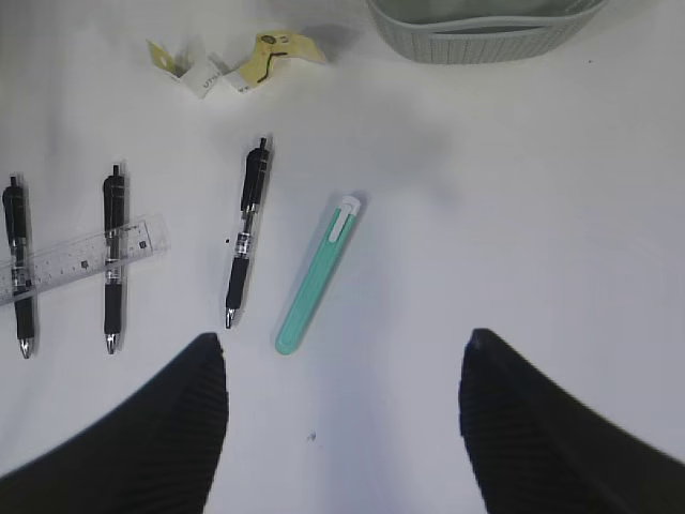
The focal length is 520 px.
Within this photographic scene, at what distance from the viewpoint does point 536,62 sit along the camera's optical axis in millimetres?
381

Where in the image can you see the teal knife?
(318, 275)

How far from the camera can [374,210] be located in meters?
0.392

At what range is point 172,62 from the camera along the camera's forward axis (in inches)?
16.55

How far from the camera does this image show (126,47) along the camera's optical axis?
431 millimetres

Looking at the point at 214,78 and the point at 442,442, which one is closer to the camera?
the point at 442,442

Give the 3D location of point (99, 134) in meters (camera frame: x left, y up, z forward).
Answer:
(0.199, 0.083, 0.430)

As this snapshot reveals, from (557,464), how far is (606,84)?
1.201 feet

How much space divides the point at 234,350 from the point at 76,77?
260 mm

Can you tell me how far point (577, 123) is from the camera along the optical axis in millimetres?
374

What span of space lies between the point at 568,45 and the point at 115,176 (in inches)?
13.98

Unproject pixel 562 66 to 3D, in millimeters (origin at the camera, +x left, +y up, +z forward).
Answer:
(-156, 121, 378)

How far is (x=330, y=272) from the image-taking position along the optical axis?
1.274ft

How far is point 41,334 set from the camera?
42.7cm

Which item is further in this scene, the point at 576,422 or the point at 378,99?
the point at 378,99

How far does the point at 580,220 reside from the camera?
0.369 meters

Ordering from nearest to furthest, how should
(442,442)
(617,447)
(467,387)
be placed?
(617,447), (467,387), (442,442)

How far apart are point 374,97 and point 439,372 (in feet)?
0.683
